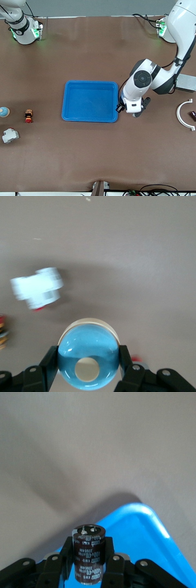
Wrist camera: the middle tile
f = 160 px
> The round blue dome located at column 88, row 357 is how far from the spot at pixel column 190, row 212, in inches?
Close to 12.9 inches.
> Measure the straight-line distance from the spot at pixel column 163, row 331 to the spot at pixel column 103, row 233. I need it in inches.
Approximately 9.5 inches.
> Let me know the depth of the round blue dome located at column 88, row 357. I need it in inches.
About 5.1 inches.
